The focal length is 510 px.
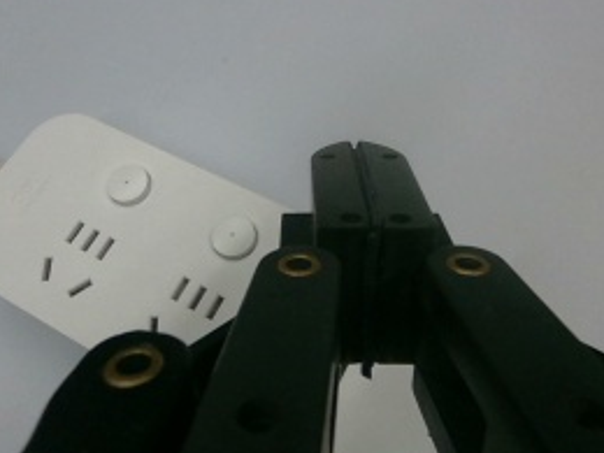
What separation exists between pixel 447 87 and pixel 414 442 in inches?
5.77

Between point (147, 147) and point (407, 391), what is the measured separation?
0.118 m

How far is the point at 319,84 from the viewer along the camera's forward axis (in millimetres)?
221

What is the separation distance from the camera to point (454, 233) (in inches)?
7.49

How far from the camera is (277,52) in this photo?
0.752ft

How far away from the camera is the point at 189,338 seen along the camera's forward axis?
0.153 meters

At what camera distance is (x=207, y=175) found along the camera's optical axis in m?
0.173

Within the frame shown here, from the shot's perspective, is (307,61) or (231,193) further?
(307,61)

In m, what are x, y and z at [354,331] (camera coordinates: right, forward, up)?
(0.009, 0.088, -0.018)

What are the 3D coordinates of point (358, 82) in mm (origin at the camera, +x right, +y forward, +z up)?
(25, 220, 64)

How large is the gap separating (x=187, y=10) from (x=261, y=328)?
0.221 meters

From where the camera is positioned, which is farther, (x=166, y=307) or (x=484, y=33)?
(x=484, y=33)

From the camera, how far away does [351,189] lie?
0.318 ft

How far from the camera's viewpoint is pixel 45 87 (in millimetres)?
231

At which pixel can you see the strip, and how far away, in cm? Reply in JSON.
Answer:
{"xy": [105, 245], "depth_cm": 16.6}

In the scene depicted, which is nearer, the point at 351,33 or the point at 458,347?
the point at 458,347

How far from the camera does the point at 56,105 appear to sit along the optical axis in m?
0.227

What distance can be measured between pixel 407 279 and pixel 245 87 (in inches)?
6.33
